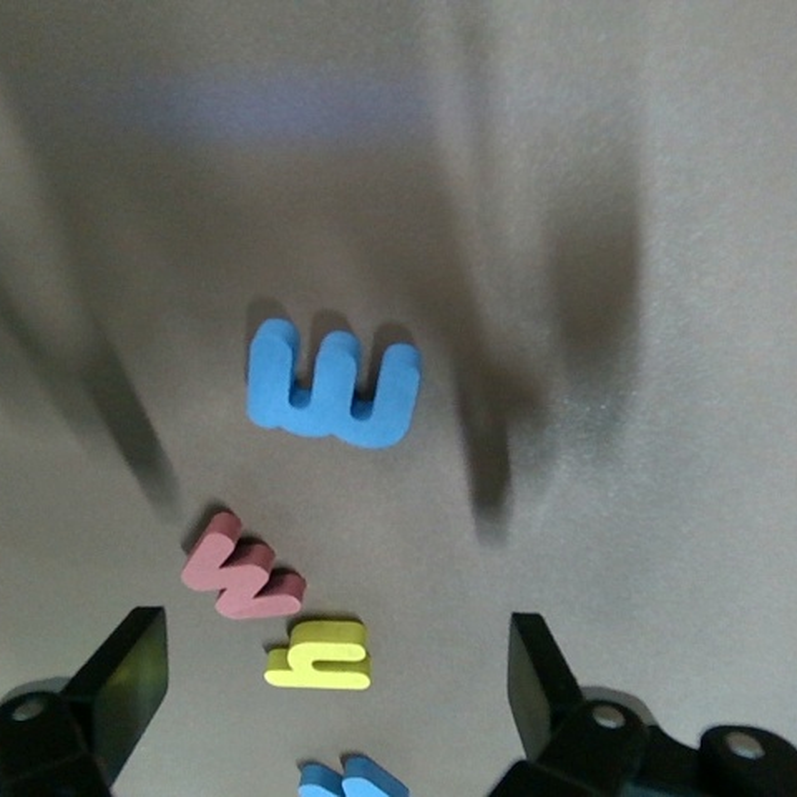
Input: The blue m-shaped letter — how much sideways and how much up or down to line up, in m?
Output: Correction is 0.002 metres to the left and 0.063 metres up.
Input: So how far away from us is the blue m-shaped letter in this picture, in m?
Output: The depth is 0.142 metres.
